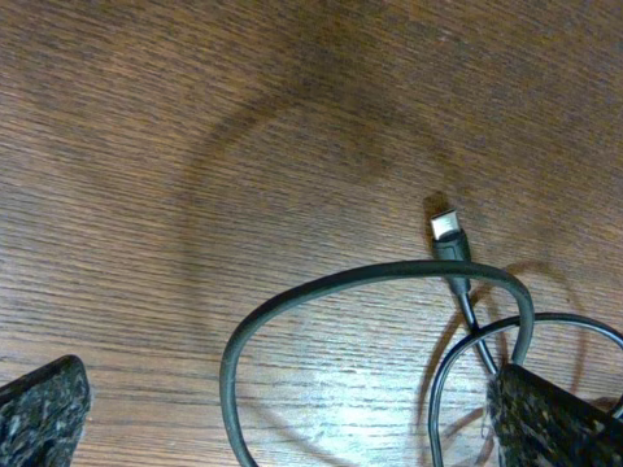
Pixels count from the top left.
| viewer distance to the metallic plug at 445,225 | 0.133 m. |
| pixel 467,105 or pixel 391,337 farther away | Pixel 391,337. |
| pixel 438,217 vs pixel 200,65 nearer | Pixel 200,65. |
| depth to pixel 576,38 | 0.122 m. |
